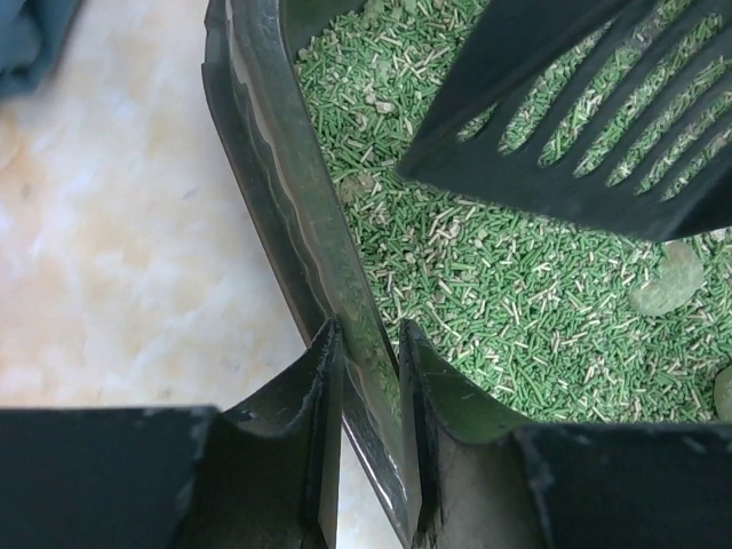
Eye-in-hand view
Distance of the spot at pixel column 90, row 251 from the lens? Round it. about 23 cm
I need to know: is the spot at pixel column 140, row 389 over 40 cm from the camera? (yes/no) no
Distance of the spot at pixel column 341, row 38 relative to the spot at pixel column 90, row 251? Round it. about 16 cm
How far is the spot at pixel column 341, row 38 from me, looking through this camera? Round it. about 20 cm
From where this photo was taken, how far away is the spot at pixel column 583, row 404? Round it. about 23 cm
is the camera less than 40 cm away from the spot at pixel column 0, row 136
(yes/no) yes
